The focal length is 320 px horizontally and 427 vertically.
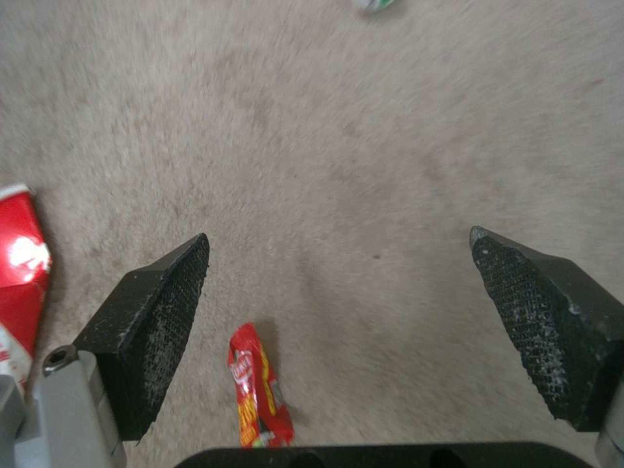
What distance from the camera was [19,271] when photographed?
0.677ft

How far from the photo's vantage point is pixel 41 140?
22.6 cm

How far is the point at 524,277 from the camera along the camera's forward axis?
0.10 metres

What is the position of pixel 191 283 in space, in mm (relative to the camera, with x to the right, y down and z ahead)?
(-42, 12, 111)

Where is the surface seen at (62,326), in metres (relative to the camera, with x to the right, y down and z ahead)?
(-0.169, 0.045, 0.212)

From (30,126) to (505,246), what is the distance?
0.30 metres

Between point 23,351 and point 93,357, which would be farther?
point 23,351

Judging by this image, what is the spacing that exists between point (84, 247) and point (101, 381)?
0.18 m

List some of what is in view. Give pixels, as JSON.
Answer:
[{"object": "small red wrapper", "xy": [257, 389]}]

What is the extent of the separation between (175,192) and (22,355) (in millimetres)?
124

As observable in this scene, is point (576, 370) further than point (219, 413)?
No

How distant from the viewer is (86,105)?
0.731 ft

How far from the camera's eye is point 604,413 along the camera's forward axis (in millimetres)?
74

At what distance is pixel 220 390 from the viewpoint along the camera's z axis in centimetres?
19.7

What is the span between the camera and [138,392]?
3.12 inches

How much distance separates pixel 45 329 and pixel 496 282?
10.63 inches

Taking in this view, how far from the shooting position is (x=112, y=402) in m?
0.08

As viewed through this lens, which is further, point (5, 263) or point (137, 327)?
point (5, 263)
